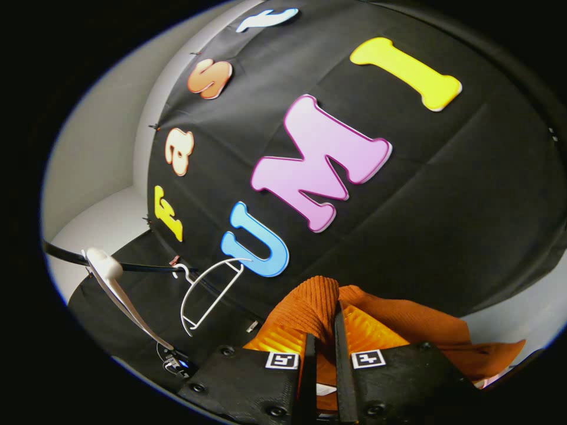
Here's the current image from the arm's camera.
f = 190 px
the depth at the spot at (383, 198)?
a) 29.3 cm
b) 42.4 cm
b) 42.4 cm
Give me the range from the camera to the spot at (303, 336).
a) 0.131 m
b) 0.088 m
b) 0.088 m
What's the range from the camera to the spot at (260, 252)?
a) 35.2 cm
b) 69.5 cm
b) 69.5 cm
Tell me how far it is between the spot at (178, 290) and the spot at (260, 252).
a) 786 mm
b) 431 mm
a) 786 mm
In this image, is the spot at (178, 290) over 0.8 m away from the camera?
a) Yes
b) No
a) Yes
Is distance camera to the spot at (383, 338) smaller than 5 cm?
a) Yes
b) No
b) No
